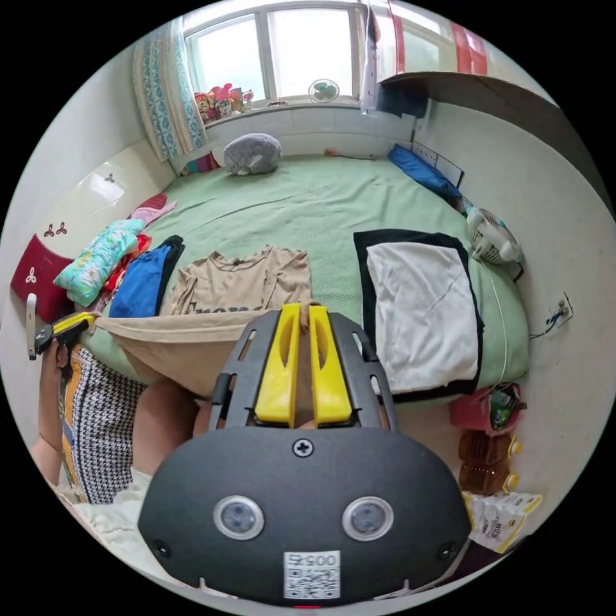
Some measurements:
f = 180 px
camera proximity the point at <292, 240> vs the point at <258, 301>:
The point at <258, 301>.
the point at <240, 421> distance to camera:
55mm.
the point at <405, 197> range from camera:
656mm.
